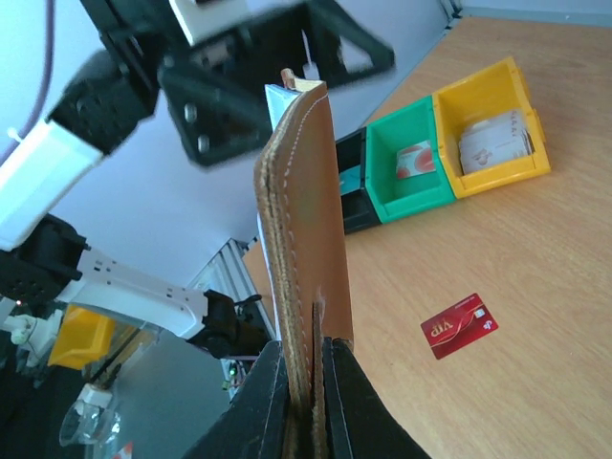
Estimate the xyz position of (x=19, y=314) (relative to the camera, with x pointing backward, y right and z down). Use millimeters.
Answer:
(-1340, -1023, 315)

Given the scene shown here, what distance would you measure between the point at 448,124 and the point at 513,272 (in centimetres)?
23.9

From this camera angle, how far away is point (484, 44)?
2.259 feet

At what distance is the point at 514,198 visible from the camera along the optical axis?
0.507m

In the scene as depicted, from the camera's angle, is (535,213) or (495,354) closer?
(495,354)

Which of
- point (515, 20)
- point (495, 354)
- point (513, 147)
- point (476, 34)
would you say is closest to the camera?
point (495, 354)

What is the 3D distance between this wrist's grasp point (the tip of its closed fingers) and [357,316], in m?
0.502

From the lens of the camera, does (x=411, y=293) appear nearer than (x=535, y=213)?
No

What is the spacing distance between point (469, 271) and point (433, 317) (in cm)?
7.9

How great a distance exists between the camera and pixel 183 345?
0.837m

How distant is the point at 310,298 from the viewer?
0.098m

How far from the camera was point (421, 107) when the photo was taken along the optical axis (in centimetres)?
60.7

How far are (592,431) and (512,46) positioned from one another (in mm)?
590

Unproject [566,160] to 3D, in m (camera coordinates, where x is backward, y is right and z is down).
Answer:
(-0.486, 0.344, -0.087)

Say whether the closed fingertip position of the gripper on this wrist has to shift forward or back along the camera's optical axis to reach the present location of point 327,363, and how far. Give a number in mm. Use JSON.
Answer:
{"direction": "back", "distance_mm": 17}

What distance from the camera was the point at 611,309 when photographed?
1.254 feet

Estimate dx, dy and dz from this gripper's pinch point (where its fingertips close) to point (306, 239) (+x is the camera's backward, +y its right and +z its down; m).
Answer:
(-0.006, 0.000, -0.030)

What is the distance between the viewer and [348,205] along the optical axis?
26.91 inches

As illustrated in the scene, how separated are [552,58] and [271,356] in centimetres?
69.5

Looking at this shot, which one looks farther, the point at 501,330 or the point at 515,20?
the point at 515,20

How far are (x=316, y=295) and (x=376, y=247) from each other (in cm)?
52.6

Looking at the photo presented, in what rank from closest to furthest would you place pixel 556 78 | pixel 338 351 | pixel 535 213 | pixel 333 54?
pixel 338 351
pixel 333 54
pixel 535 213
pixel 556 78

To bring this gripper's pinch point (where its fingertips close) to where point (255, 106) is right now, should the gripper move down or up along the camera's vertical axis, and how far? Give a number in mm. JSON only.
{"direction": "up", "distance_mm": 97}

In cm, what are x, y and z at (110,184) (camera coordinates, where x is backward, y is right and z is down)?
(-74.1, -38.2, -8.4)

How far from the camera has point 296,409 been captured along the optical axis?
3.02 inches

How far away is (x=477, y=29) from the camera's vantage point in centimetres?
72.1

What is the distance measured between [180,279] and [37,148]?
2.092ft
